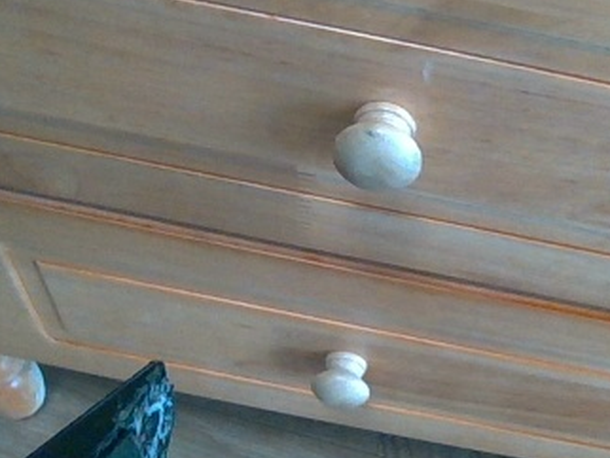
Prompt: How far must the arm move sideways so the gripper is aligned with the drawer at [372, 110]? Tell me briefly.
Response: 1.9 cm to the left, approximately.

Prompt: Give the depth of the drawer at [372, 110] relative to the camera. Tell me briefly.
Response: Around 21.3 cm.

